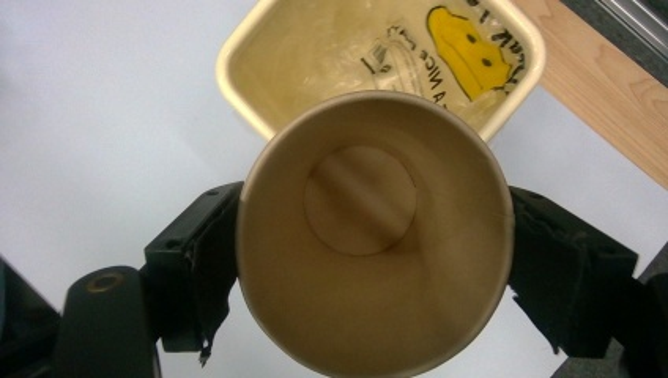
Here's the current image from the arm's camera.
Question: From the cream square tub at (260, 95), how far is the cup at (371, 237), in millimetres?
Answer: Roughly 151 mm.

Question: depth from camera for the cup at (371, 237)
Give it in millimetres.
Answer: Roughly 160 mm.

Question: How far would I have to move to get from pixel (76, 183) to pixel (618, 295) in a straight line, in millimetres?
Answer: Roughly 428 mm.

Question: distance from camera to pixel (618, 295), in millimetres?
Answer: Roughly 64 mm.

